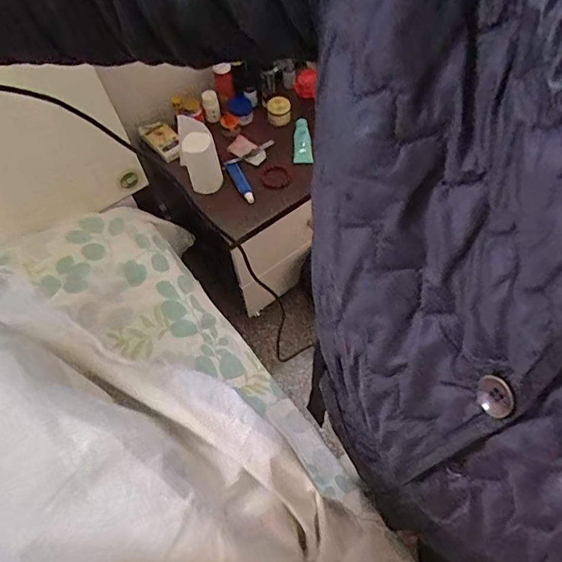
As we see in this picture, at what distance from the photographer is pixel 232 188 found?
1076 millimetres

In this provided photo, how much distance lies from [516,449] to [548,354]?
0.06 meters

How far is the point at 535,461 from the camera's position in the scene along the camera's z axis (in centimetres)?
19.2

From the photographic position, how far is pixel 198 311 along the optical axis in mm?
847

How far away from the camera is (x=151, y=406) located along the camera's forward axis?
38.6 cm

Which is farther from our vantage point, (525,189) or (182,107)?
(182,107)

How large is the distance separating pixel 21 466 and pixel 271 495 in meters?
0.18

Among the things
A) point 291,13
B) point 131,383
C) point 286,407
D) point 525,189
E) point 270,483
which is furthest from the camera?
point 286,407

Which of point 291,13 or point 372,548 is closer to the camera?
point 291,13

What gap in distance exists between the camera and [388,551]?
0.68 meters

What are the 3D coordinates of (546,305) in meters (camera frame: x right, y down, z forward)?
(0.090, 0.008, 0.160)

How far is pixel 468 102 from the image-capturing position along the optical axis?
0.18 m

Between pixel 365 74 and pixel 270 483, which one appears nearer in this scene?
pixel 365 74

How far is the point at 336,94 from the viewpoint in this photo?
0.21 meters

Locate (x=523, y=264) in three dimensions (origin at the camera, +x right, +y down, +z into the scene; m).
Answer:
(0.087, -0.006, 0.169)

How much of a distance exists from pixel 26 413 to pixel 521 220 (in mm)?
289

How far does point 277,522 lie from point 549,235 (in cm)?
30.6

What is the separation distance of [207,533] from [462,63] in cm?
30.5

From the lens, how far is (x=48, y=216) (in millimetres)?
1020

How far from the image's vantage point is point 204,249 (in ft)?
4.21

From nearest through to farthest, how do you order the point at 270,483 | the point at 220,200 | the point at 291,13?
the point at 291,13 → the point at 270,483 → the point at 220,200

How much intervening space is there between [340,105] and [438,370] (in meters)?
0.13

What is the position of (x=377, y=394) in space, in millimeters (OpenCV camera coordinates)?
(50, 59, 244)
